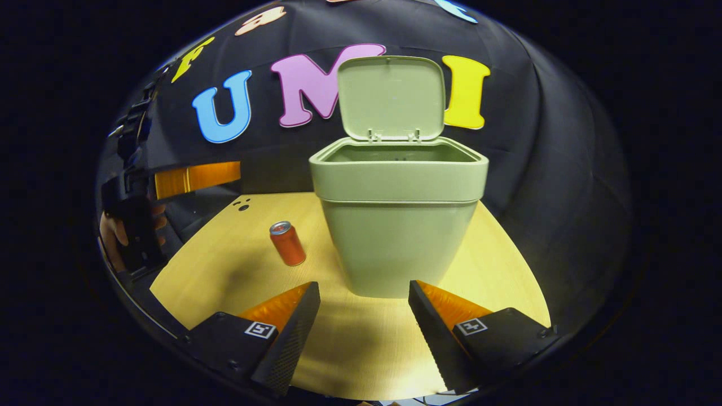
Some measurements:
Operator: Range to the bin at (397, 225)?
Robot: 191 millimetres
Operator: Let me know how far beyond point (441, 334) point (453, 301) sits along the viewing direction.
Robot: 30 millimetres
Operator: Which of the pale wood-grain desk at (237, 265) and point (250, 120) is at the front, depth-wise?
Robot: The pale wood-grain desk at (237, 265)
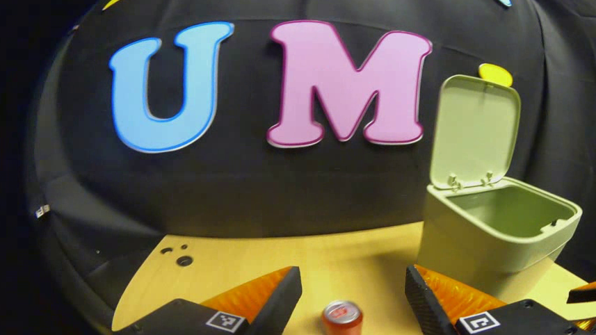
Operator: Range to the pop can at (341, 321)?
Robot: 228 millimetres
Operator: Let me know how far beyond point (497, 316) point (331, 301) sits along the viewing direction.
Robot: 332 millimetres
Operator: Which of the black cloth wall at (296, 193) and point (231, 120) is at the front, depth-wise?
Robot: Point (231, 120)
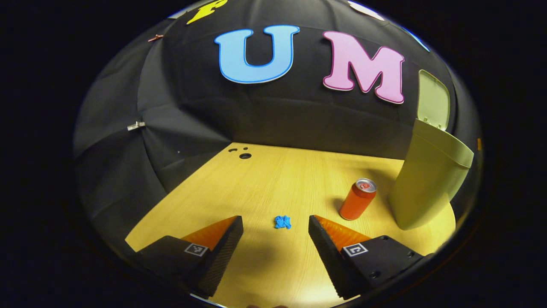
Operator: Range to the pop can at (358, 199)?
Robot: 238 millimetres
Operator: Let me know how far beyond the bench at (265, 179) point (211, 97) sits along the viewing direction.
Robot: 69 millimetres
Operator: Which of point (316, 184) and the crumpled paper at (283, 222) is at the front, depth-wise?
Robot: The crumpled paper at (283, 222)
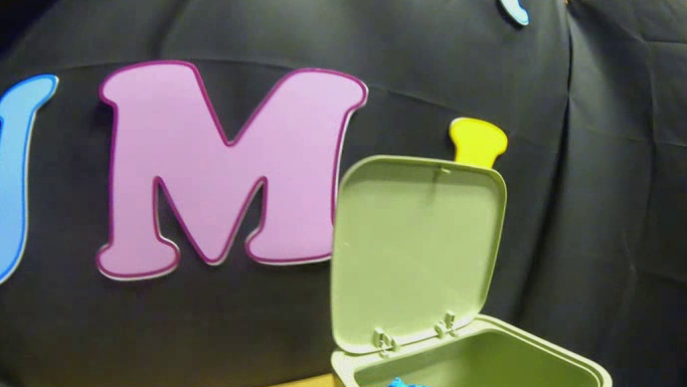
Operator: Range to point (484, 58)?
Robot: 497 millimetres
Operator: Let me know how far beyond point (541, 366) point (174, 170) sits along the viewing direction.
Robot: 158 millimetres
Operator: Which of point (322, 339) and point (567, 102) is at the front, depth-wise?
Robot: Point (322, 339)
